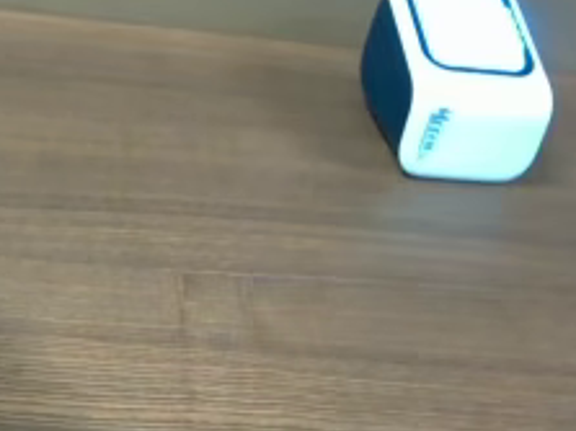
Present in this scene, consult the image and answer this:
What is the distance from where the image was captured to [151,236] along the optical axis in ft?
1.415

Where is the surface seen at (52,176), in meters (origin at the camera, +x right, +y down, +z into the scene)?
(-0.129, -0.022, 0.450)

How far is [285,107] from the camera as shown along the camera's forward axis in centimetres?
57.3

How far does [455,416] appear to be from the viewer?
39.0 cm

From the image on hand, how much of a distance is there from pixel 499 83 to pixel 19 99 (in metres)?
0.285

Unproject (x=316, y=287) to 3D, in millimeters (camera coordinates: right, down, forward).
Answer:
(12, 37, 435)

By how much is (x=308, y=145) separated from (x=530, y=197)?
0.137 m

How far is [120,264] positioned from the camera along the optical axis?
1.340 feet

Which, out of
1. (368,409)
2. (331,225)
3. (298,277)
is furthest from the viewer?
(331,225)

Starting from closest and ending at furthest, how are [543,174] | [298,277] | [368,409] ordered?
[368,409] → [298,277] → [543,174]

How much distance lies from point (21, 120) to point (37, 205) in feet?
0.270

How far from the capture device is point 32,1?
598mm

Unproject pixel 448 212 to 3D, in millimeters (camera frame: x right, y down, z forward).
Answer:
(88, -1, 521)

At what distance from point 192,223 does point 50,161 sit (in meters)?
0.089

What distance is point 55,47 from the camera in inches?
22.23

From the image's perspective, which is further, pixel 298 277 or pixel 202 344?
pixel 298 277

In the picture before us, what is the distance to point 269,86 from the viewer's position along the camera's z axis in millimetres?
591

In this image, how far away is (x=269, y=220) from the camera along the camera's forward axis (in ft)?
1.545

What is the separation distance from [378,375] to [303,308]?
0.158 ft

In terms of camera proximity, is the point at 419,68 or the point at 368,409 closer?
the point at 368,409

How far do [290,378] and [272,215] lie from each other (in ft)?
0.389

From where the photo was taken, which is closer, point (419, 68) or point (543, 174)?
point (419, 68)

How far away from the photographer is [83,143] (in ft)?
1.582
